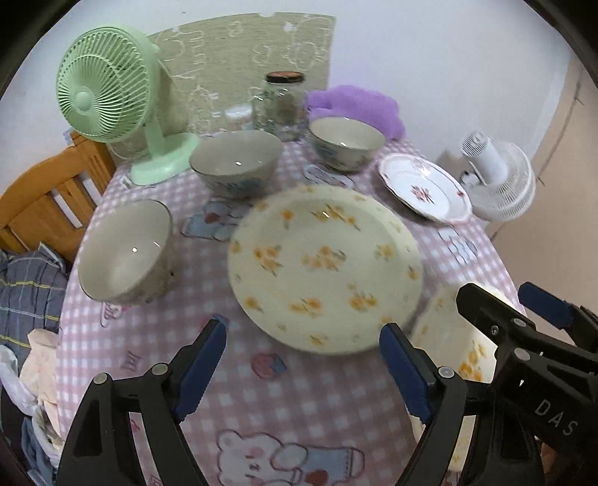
The distance from the camera to point (327,113) is 15.8 inches.
The distance from the camera to point (131,151) is 16.2 inches.
The distance from the camera to point (137,132) is 15.0 inches.
